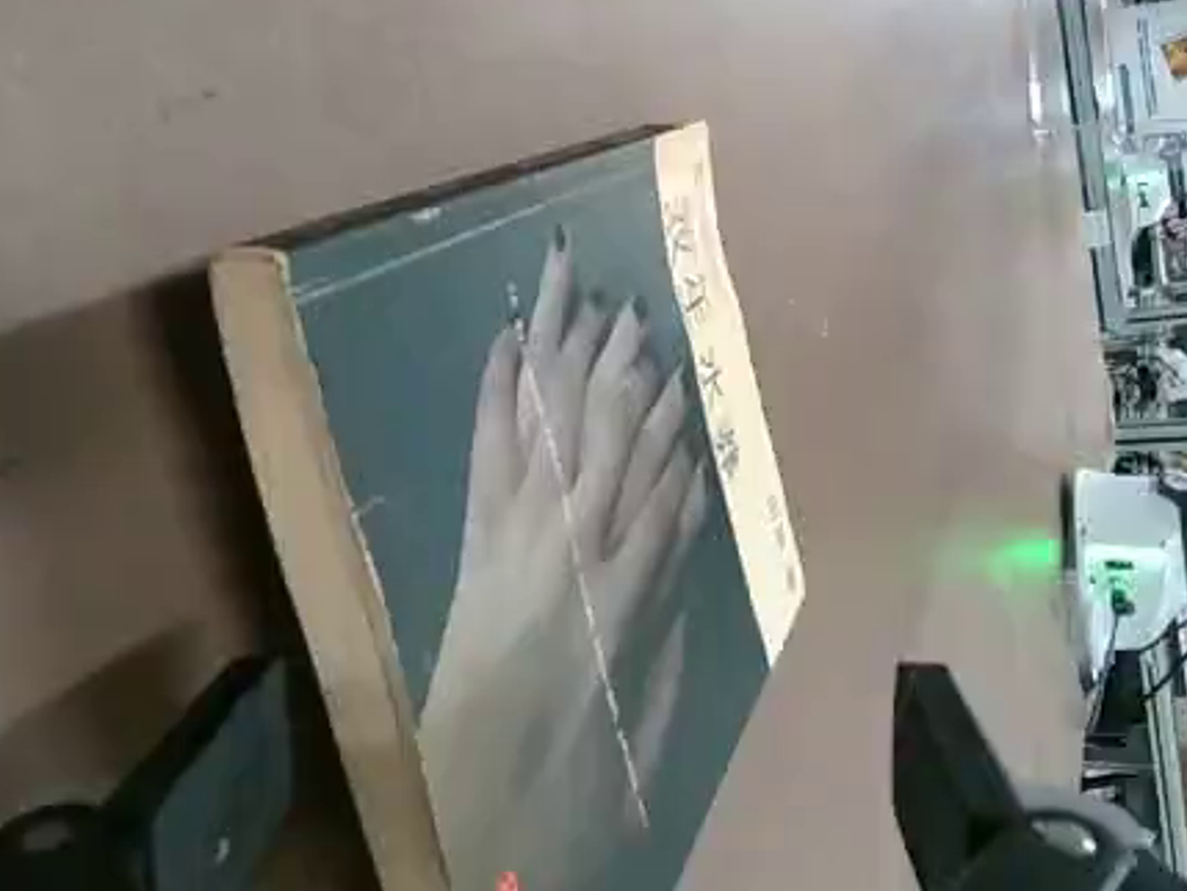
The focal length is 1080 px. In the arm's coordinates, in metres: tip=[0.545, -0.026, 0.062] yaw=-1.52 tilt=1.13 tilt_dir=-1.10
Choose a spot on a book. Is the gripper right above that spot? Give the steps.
Book: at (499, 399)
Spot straight below the gripper: (443, 675)
Offset right in the picture ≈ 0.017 m
Offset up in the picture ≈ 0.048 m
Picture right, in the arm's axes = (cos(yaw), sin(yaw)) = (cos(-1.52), sin(-1.52)) = (0.051, -0.999)
Picture up, in the arm's axes = (-sin(yaw), cos(yaw)) = (0.999, 0.051)
Move = offset right × picture right + offset up × picture up = 0.017 × (0.051, -0.999) + 0.048 × (0.999, 0.051) = (0.049, -0.015) m
Goal = tip + move = (0.545, -0.026) + (0.049, -0.015) = (0.594, -0.041) m
Distance to move = √(0.049² + (-0.015)²) = 0.051 m
Lined up (within 0.02 m)? 0.051 ≥ 0.02, so no
